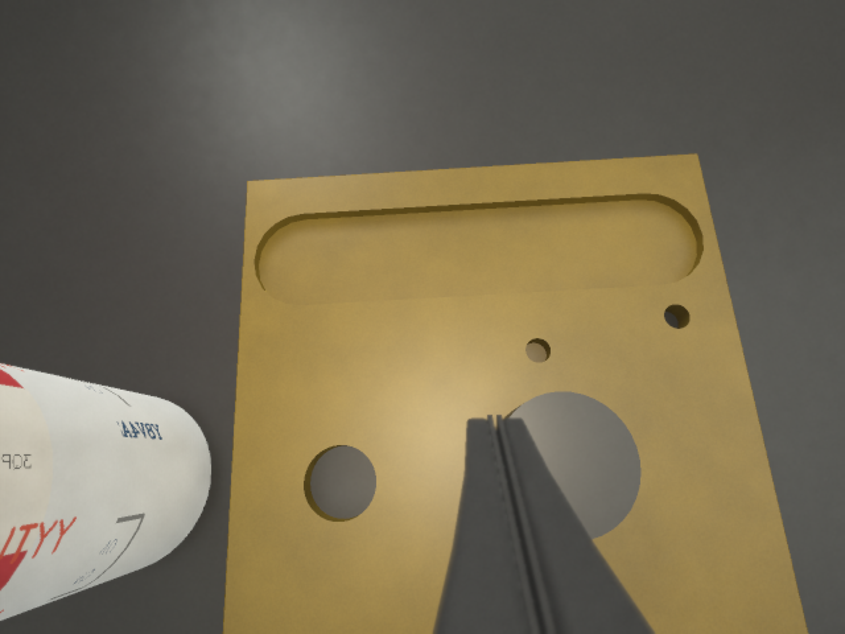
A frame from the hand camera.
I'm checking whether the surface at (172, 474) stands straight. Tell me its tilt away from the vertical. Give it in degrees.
0
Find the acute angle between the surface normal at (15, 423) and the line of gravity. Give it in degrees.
90
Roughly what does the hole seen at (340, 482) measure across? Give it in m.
0.028
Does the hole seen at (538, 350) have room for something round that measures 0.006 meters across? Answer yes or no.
yes
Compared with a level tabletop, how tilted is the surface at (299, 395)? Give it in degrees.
0
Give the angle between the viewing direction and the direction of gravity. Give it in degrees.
16
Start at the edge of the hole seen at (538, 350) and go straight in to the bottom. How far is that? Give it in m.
0.008
